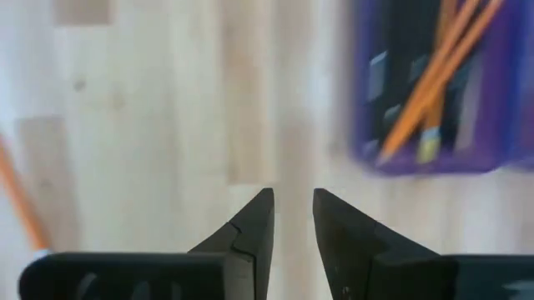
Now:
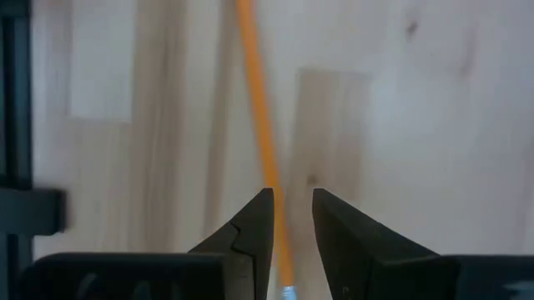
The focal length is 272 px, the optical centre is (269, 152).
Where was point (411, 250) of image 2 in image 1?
on the gripper
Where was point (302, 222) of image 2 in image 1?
[44, 210]
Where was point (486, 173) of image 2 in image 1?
[150, 163]
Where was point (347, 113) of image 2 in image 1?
[53, 141]
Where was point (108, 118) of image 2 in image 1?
out of view
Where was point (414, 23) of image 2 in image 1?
[81, 81]
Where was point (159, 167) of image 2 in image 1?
out of view
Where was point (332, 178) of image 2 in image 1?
[55, 181]
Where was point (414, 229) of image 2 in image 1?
[116, 203]
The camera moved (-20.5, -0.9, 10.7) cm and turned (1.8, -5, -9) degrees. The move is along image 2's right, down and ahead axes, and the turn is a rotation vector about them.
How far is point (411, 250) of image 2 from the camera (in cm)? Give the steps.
In image 1: it moves with the camera, so can't triangulate
Depth ≈ 6.0 cm
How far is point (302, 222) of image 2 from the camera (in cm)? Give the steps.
In image 1: (44, 210)
Lens distortion: small
With the camera's turn undone = (44, 210) rotated by (-1.8, 5, 9) degrees = (74, 183)
Shift in x = 74 - 302 = -228 px
Pixels from centre = 74 - 269 = -195 px
Depth = (focal length × move right - pixels from centre × move ahead) / shift = (272 × (-20.5) - (-195) × 10.7) / (-228) = (-5576 - (-2086.5)) / (-228) = -3489.5 / (-228) = 15.3 cm
